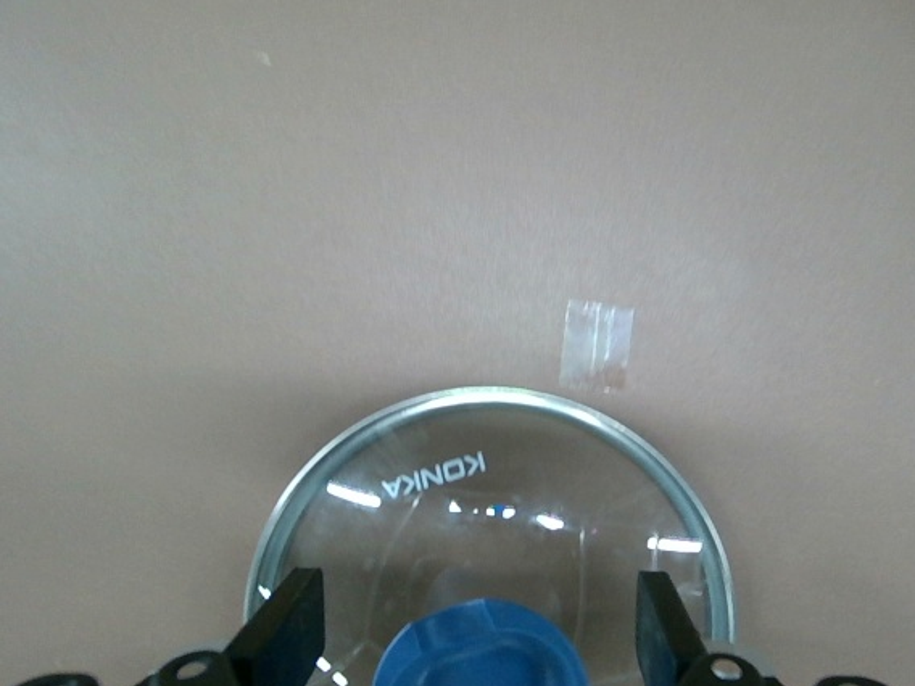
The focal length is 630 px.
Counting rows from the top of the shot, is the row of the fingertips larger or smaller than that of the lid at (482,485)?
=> Larger.
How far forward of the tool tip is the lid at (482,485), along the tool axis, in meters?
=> ~0.059 meters.
